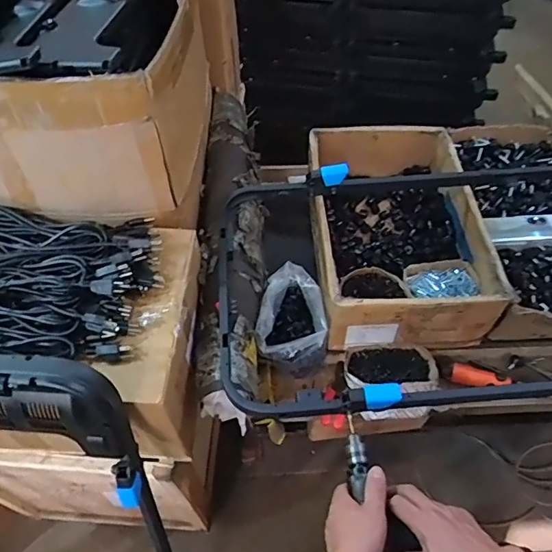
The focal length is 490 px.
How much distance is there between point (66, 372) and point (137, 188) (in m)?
0.368

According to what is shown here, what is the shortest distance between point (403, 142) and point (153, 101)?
2.277 feet

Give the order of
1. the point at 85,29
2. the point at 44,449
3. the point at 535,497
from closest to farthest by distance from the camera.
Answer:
1. the point at 85,29
2. the point at 44,449
3. the point at 535,497

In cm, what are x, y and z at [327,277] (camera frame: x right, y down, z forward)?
(9.8, 0.3, 93.5)

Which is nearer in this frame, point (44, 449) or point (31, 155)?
point (31, 155)

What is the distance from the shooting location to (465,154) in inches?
50.90

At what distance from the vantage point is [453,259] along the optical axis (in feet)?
3.477

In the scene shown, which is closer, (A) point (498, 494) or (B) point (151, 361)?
(B) point (151, 361)

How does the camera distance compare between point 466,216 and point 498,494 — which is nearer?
point 466,216

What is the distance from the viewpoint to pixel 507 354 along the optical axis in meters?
1.020

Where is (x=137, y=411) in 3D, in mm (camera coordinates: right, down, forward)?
(-207, 202, 726)

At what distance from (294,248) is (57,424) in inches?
28.55

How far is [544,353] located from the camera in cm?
102.5

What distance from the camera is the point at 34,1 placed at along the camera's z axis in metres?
0.839

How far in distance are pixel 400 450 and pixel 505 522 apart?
0.345 meters

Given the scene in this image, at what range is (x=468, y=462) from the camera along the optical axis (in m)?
1.490

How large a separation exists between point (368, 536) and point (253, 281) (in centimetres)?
49.2

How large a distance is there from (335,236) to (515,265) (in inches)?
16.09

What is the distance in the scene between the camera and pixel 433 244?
3.742 feet

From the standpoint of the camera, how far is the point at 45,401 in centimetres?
60.6

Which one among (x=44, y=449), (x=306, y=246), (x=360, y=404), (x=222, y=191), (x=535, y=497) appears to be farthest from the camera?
(x=535, y=497)

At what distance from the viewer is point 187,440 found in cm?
87.0

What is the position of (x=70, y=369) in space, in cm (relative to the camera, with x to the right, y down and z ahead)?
(-26.3, 11.9, 62.2)
